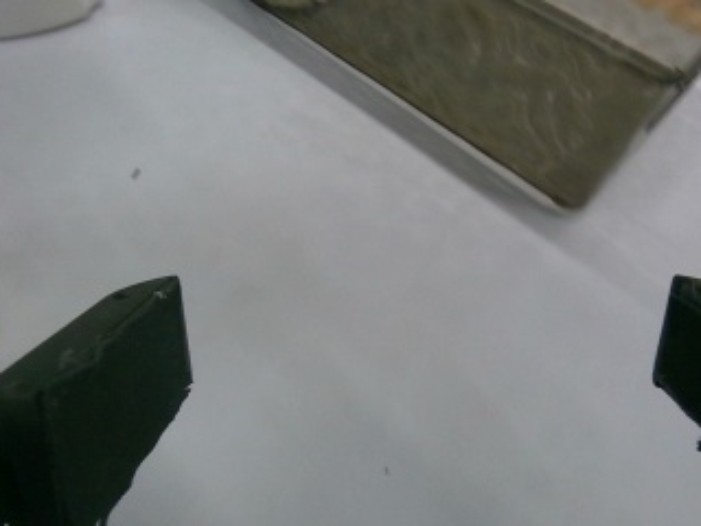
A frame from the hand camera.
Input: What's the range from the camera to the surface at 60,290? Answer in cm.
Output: ~20.2 centimetres
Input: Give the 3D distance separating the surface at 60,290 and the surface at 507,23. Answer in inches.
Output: ~8.2 inches
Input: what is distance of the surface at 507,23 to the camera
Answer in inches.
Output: ~7.1 inches
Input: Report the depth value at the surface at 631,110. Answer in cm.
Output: ~17.3 centimetres
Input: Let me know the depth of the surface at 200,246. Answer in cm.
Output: ~21.3 centimetres
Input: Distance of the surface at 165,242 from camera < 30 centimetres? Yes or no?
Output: Yes
